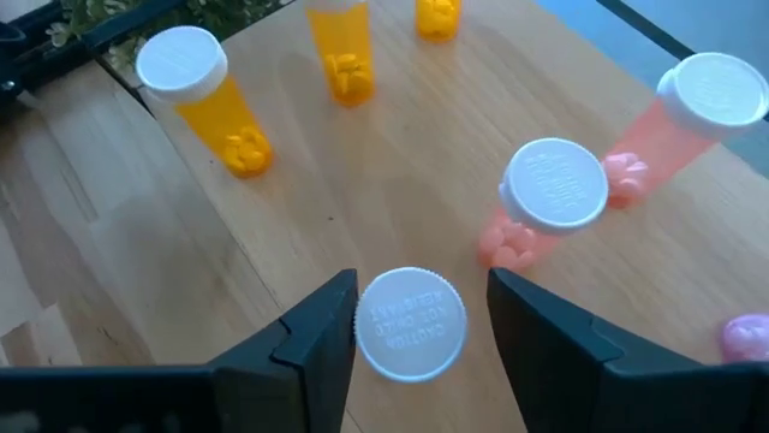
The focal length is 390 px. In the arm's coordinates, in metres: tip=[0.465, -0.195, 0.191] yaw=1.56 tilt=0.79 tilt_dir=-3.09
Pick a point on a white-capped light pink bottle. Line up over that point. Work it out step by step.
White-capped light pink bottle: pixel (410, 324)
Spot straight below the gripper: (430, 283)
Offset right in the picture ≈ -0.005 m
Offset up in the picture ≈ -0.013 m
Picture right, in the arm's axes = (cos(yaw), sin(yaw)) = (cos(1.56), sin(1.56)) = (0.011, 1.000)
Picture up, in the arm's axes = (-sin(yaw), cos(yaw)) = (-1.000, 0.011)
Move = offset right × picture right + offset up × picture up = -0.005 × (0.011, 1.000) + (-0.013) × (-1.000, 0.011) = (0.013, -0.005) m
Target = tip + move = (0.465, -0.195) + (0.013, -0.005) = (0.478, -0.200) m
Length of the move = √(0.013² + (-0.005)²) = 0.014 m
Lined up to begin with (within 0.02 m)? 0.014 < 0.02, so yes
